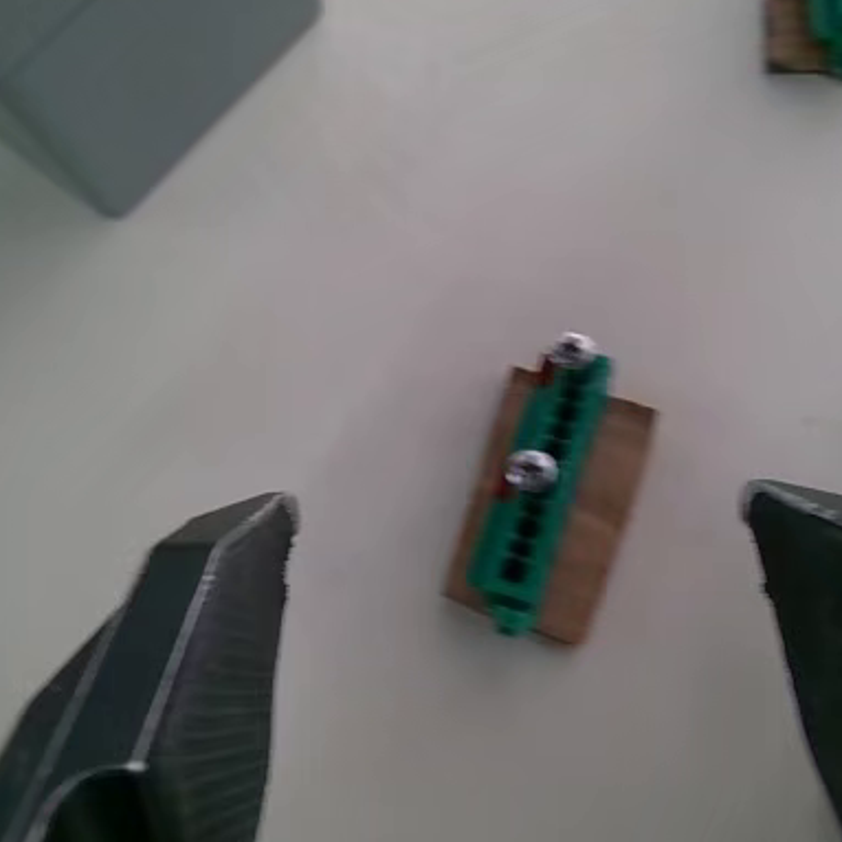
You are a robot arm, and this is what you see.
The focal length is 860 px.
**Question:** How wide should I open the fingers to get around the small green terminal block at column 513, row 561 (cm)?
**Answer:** 1.3 cm or so.

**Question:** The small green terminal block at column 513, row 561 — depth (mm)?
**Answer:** The camera is 148 mm from the small green terminal block at column 513, row 561.

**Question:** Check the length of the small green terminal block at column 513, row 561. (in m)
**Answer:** It comes to about 0.052 m.

